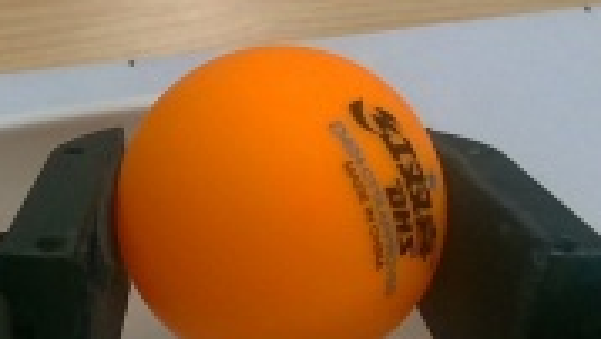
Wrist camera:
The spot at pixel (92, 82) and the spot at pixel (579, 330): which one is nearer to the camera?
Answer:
the spot at pixel (579, 330)
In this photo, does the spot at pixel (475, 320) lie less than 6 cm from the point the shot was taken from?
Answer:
nope
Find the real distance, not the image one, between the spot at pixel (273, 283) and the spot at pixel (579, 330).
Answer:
3.2 cm
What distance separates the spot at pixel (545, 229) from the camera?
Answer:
8.0 cm
